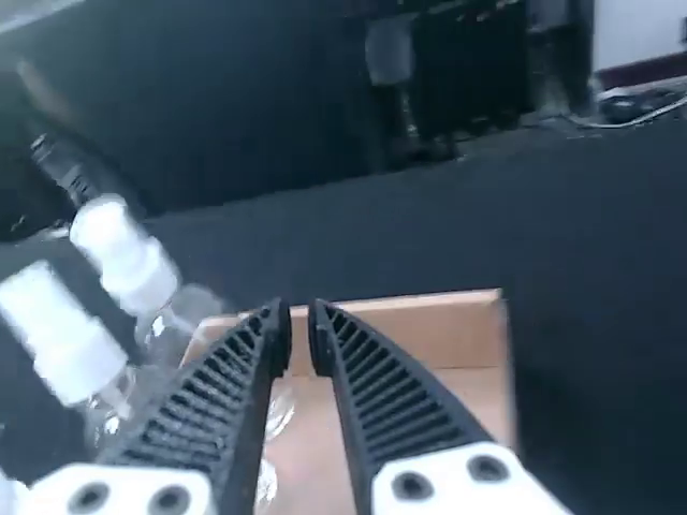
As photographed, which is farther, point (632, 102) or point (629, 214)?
point (632, 102)

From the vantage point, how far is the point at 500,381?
24.0 cm

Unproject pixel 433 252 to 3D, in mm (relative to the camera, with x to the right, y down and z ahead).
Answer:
(66, -1, 335)

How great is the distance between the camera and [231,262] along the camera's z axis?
1.385ft

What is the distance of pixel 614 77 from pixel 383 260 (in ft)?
5.145

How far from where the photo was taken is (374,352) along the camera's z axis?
0.362 feet

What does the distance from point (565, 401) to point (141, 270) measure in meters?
0.198

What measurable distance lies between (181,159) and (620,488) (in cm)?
75.9

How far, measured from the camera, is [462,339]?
243 millimetres

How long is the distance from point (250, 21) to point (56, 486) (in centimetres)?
65.0

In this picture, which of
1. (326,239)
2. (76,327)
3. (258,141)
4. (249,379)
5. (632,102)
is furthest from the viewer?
(632,102)

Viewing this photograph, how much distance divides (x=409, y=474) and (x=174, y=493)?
0.037 m

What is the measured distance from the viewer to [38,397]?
38.7 cm

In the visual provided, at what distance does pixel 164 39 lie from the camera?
2.190 feet

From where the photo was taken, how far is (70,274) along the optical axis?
1.671ft

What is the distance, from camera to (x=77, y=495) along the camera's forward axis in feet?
0.241

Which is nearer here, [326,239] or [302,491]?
[302,491]

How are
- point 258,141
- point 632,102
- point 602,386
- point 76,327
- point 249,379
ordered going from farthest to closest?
1. point 632,102
2. point 258,141
3. point 602,386
4. point 76,327
5. point 249,379

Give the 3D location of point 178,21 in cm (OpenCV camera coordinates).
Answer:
(-20.9, -30.5, 64.5)

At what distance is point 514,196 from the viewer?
34.3cm

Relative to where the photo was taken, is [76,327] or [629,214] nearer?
[76,327]

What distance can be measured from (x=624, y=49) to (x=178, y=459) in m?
1.778

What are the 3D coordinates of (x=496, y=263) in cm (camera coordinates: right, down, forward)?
(9.9, 0.6, 30.4)
